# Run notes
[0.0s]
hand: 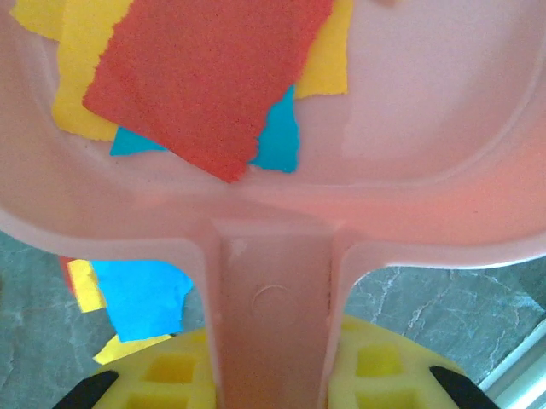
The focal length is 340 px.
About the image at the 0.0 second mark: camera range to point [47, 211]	0.065 m
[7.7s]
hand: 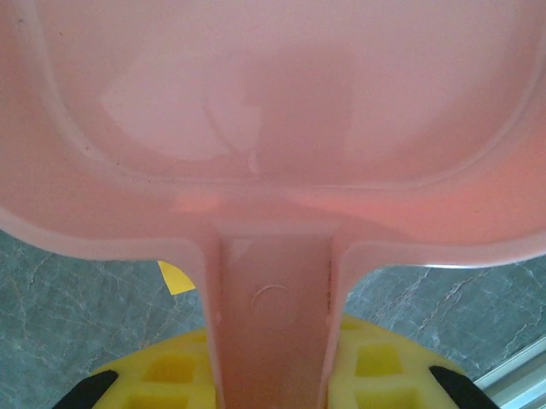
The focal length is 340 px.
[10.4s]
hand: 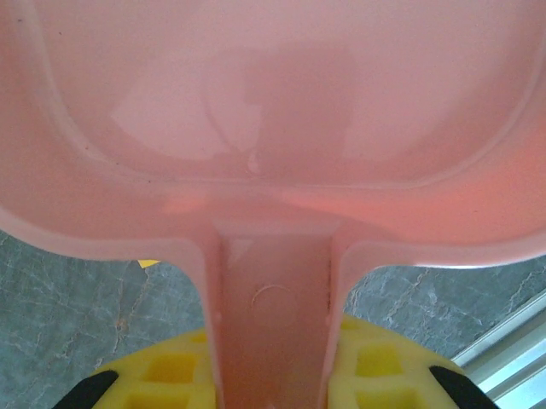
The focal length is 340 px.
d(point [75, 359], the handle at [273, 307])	0.260 m
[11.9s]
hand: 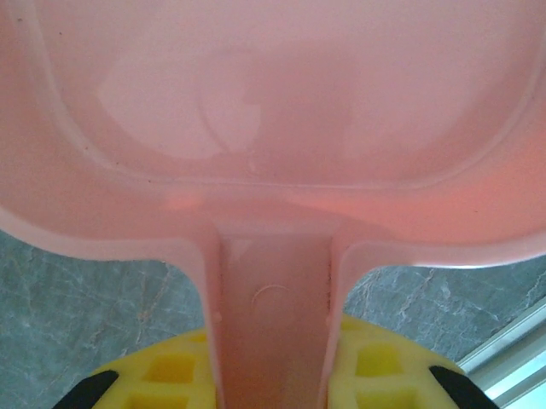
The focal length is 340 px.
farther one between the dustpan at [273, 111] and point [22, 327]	point [22, 327]
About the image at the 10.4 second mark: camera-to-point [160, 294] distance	0.234 m
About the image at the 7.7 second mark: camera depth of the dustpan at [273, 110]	0.082 m
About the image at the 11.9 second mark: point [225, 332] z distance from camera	0.067 m
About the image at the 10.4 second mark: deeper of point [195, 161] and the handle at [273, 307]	point [195, 161]
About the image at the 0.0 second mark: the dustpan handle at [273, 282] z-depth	0.063 m
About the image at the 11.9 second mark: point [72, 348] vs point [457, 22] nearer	point [457, 22]
